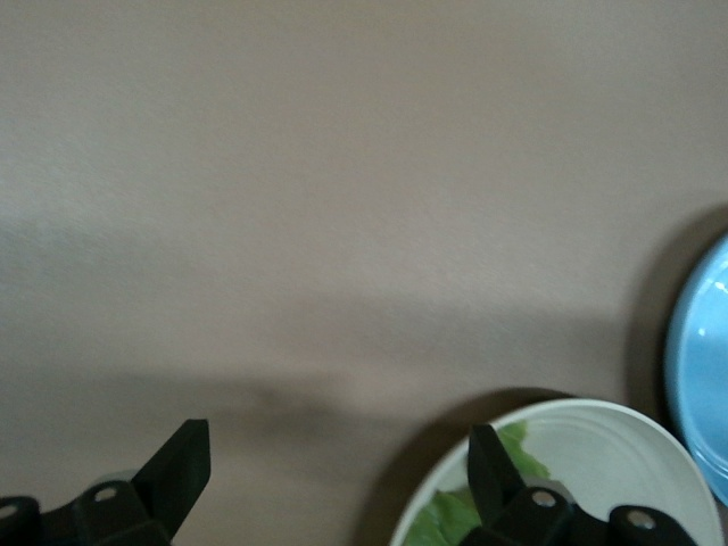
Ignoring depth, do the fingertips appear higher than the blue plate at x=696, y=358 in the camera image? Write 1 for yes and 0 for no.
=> 0
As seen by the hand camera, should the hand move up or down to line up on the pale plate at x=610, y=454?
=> down
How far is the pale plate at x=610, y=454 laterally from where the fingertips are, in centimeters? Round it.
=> right by 14
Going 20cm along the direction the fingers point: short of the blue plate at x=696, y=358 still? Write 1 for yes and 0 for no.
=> 0
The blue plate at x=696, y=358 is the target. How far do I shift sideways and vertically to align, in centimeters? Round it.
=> right by 21, up by 1
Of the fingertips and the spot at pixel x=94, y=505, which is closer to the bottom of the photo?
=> the spot at pixel x=94, y=505
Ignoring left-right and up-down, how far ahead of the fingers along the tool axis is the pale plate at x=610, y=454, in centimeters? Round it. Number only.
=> 7
